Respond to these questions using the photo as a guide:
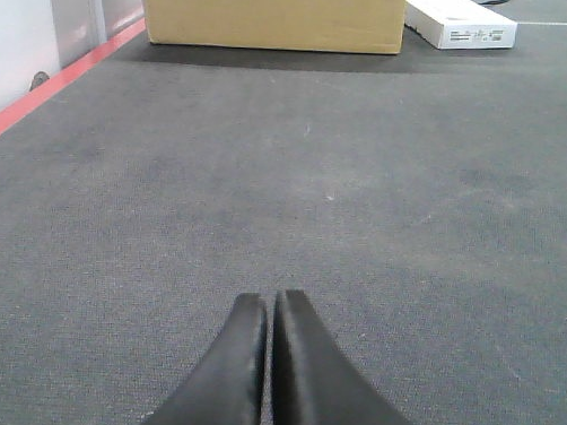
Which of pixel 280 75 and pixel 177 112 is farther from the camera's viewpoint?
pixel 280 75

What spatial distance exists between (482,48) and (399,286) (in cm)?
77.6

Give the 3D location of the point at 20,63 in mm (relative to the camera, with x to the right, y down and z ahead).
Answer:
(-384, -218, 809)

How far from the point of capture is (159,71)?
0.867m

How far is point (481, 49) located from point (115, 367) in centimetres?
92.4

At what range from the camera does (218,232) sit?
45.6 cm

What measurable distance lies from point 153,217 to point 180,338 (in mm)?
154

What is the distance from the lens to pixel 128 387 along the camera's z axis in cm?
31.4

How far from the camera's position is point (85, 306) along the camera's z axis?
0.371m

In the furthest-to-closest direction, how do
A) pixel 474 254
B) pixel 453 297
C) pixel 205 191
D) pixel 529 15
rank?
pixel 529 15 → pixel 205 191 → pixel 474 254 → pixel 453 297

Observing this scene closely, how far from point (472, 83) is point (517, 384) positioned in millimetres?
611

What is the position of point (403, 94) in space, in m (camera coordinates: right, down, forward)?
(0.170, -0.167, 0.788)

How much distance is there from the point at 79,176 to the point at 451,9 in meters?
0.867

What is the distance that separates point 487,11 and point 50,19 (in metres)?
0.805

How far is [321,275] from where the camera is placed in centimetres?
40.7

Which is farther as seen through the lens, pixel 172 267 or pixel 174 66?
pixel 174 66

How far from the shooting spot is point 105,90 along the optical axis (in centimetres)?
78.1

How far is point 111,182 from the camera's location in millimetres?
530

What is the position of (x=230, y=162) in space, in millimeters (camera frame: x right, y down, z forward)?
(-54, -52, 576)

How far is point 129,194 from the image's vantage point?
510mm

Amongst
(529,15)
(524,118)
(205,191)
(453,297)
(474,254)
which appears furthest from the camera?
(529,15)

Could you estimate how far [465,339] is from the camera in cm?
35.2

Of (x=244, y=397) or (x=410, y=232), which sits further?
(x=410, y=232)
